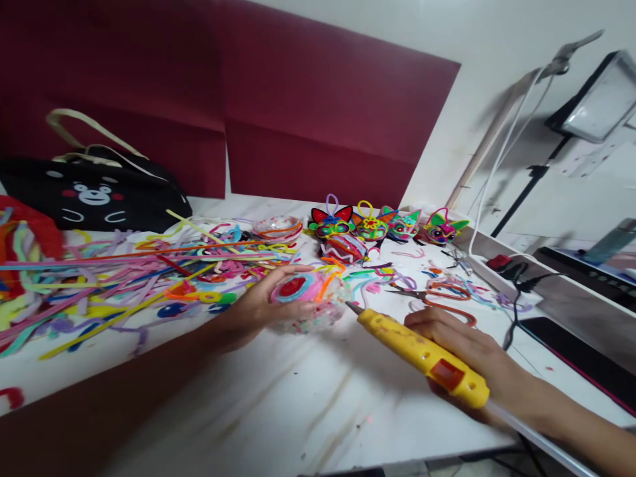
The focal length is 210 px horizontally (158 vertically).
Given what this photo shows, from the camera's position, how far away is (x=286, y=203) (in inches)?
24.39

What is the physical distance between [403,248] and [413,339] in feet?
1.42

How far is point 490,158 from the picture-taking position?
1.780 feet

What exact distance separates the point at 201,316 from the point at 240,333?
123 mm

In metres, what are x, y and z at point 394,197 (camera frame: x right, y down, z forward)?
(0.242, -0.169, 0.616)

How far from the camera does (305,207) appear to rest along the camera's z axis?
0.61 m

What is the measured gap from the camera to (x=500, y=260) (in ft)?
1.35

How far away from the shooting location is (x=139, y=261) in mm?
354

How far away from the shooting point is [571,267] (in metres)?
0.70

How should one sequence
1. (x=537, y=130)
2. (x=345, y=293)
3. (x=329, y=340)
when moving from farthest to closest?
(x=537, y=130)
(x=329, y=340)
(x=345, y=293)

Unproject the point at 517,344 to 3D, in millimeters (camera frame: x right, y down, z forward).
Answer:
(305, 213, 267)

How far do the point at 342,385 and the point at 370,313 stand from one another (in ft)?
0.45

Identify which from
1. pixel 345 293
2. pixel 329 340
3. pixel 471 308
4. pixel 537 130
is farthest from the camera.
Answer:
pixel 537 130

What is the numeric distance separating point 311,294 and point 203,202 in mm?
544

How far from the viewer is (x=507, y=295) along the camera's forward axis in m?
0.35

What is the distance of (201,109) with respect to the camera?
0.50 meters

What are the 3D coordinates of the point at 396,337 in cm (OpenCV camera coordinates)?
(6.2, 10.2, 15.2)

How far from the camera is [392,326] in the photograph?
160mm

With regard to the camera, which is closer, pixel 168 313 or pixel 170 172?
pixel 168 313

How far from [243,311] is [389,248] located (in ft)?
1.38

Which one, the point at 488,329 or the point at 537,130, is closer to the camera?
the point at 488,329

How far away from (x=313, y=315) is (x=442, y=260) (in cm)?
43.1

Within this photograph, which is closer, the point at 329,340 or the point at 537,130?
the point at 329,340
